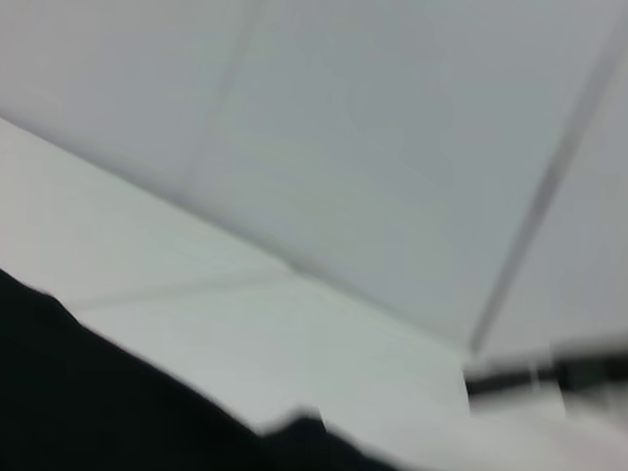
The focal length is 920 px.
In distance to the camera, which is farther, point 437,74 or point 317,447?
point 437,74

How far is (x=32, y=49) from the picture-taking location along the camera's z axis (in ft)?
3.597

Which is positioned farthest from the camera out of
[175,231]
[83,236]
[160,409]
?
[175,231]

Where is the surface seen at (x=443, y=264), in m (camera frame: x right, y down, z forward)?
(0.125, 0.028, 0.907)

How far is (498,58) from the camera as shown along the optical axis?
0.877m

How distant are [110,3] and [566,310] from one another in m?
0.603

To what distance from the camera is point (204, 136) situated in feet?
3.303

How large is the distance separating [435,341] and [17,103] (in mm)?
589

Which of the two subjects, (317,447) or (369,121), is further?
(369,121)

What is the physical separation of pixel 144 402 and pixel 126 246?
1.006 feet

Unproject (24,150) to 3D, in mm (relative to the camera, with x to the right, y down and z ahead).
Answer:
(-321, -95, 1003)

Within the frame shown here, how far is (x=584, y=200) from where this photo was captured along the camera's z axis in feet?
2.793

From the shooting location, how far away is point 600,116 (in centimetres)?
84.3

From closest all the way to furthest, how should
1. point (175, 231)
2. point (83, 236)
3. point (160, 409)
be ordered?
point (160, 409), point (83, 236), point (175, 231)

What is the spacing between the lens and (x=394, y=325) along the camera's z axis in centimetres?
89.2

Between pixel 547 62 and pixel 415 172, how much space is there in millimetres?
158

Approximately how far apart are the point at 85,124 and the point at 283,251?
29.6 cm

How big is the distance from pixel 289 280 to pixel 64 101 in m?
0.382

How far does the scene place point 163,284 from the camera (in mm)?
749

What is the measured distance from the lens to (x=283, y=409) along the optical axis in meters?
0.600

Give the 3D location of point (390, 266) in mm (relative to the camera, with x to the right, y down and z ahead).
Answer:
(76, 31, 928)

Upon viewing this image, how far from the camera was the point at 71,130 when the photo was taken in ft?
3.534
